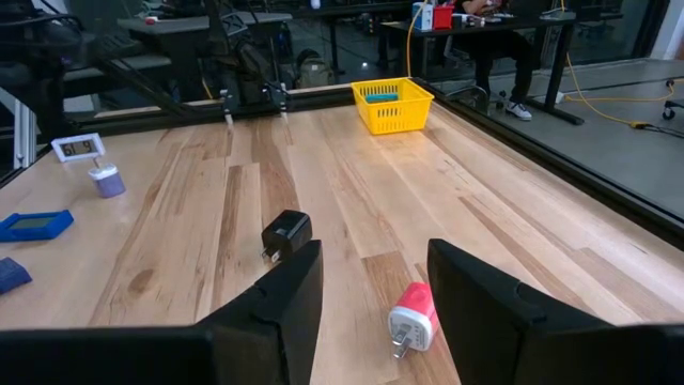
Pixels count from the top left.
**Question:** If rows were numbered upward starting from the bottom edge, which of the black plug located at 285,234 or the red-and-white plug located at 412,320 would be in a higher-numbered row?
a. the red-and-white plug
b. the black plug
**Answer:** b

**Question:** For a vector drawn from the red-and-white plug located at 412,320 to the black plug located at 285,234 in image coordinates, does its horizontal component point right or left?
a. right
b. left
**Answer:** b

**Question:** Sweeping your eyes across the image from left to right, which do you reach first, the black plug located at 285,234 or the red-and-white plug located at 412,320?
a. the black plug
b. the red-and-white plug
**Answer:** a

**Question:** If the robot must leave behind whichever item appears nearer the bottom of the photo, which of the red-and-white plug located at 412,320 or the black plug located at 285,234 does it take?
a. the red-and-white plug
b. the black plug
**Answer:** b

